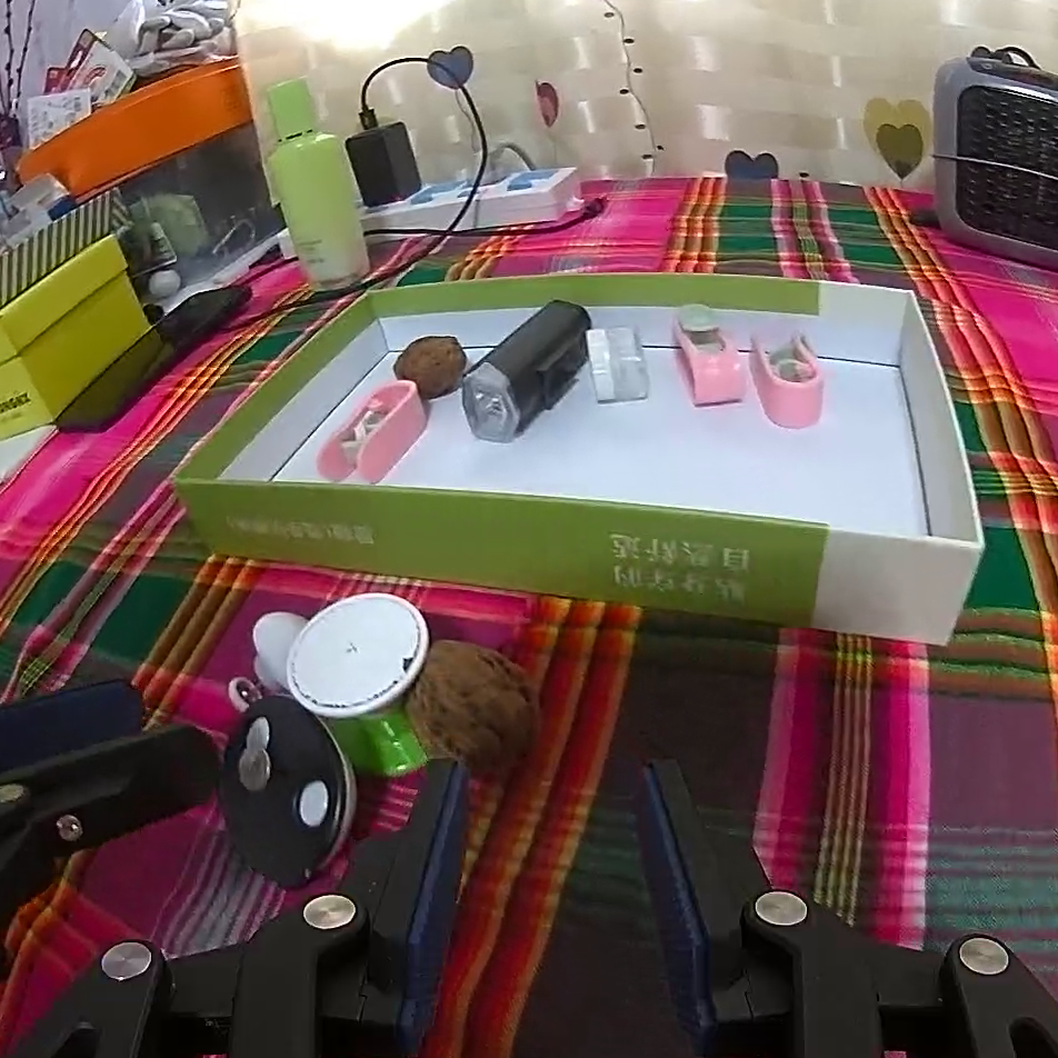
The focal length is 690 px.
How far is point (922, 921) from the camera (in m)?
0.114
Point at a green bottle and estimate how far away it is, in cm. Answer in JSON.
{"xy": [313, 187], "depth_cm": 36.4}
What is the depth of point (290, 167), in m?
0.349
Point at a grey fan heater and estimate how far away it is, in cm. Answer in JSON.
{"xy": [1017, 131], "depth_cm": 25.5}
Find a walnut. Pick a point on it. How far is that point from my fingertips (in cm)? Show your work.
Where the fingertips would meet: at (551, 797), depth ≈ 12.9 cm
Walnut: at (473, 708), depth ≈ 13.9 cm
Forward = object depth - fingertip depth = 13.9 - 12.9 = 1.0 cm
Right of the fingertips ≈ -1.6 cm
Down from the fingertips ≈ -1.6 cm
Straight-line distance = √(forward² + right² + down²) = √(1.0² + (-1.6)² + (-1.6)²) = 2.5 cm
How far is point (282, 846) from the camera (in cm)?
13.9
